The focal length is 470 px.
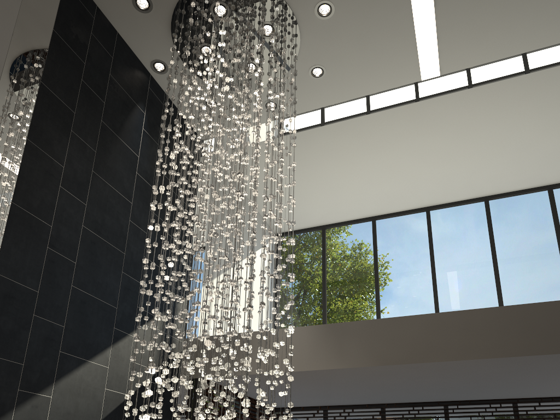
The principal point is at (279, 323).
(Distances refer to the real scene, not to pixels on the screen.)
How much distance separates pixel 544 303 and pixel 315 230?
4547mm

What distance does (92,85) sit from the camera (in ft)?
14.2

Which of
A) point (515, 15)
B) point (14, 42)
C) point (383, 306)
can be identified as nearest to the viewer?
point (14, 42)

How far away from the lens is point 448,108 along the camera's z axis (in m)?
5.61

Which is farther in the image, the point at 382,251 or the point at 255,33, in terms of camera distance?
the point at 382,251

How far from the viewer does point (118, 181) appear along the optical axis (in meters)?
4.53

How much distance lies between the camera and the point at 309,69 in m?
5.13

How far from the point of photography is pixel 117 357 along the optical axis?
14.0 feet

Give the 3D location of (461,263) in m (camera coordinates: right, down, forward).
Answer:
(2.73, -0.90, 7.11)

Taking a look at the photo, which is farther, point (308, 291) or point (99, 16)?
point (308, 291)

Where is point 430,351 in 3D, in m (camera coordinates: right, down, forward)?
(1.46, 0.27, 4.58)

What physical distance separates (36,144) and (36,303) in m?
1.25

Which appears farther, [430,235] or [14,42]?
[430,235]

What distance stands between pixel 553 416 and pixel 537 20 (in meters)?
4.50

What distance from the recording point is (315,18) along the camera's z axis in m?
4.57

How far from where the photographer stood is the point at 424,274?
7.27 m

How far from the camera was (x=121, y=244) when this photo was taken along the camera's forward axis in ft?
14.7

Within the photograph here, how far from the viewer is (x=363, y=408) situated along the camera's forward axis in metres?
6.90

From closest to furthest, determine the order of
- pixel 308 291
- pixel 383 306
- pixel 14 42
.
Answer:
pixel 14 42
pixel 383 306
pixel 308 291

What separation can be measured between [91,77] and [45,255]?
1.87 m

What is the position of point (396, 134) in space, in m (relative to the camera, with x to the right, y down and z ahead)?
(1.49, -2.42, 6.05)

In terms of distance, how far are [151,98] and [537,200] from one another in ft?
18.3

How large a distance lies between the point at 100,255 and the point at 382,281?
181 inches
